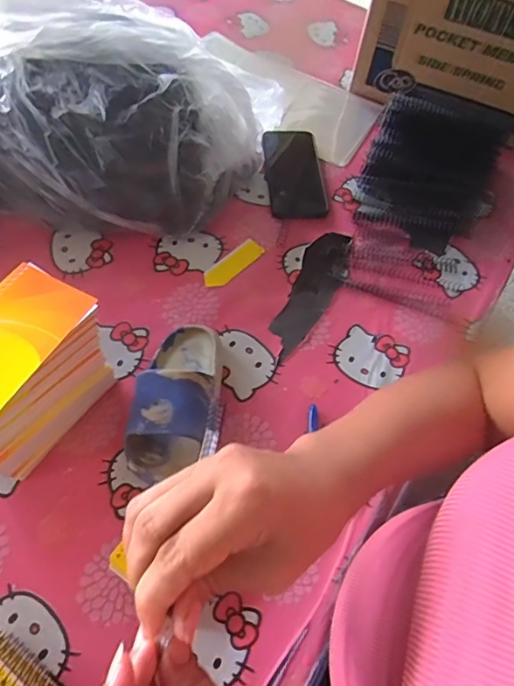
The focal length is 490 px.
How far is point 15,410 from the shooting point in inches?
15.17

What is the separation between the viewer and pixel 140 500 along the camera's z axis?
232 mm

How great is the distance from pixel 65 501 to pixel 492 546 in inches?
14.53

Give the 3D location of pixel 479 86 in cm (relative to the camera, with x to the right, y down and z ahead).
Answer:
(32.7, -37.7, 72.0)

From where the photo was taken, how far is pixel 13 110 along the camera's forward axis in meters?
0.52

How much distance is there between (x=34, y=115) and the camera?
534 mm

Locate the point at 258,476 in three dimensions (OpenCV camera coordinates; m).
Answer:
(0.001, 0.059, 0.217)

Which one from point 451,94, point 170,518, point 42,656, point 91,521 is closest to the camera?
point 170,518

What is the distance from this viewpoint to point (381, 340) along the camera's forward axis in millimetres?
570

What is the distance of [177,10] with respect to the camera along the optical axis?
3.130 feet

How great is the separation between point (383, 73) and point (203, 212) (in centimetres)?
40.1

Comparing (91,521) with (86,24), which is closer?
(91,521)

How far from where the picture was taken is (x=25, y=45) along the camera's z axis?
1.672 feet

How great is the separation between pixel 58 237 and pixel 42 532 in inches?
13.63

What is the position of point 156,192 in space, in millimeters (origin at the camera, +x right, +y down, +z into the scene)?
(-117, -175, 572)

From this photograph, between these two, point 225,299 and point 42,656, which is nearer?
point 42,656

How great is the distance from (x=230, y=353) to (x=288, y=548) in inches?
13.23

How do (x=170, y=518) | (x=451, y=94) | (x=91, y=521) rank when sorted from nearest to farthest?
(x=170, y=518), (x=91, y=521), (x=451, y=94)

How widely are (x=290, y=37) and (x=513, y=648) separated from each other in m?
0.99

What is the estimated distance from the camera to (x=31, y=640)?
0.40 metres

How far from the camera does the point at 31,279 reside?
419mm

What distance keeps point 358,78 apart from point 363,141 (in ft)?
0.46

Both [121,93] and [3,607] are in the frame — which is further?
[121,93]
